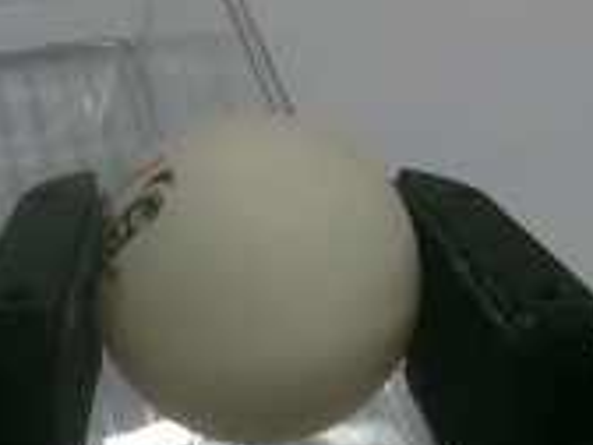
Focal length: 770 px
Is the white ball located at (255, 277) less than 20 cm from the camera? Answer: yes
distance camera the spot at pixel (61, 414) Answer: about 7.6 cm
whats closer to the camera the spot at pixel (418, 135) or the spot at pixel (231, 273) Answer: the spot at pixel (231, 273)
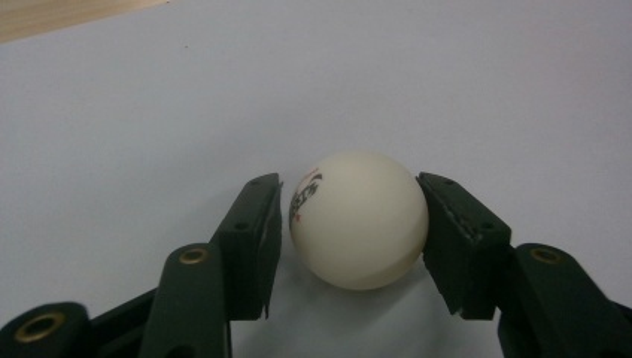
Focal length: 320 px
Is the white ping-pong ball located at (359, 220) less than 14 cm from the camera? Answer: yes
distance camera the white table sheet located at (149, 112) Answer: about 14.3 cm
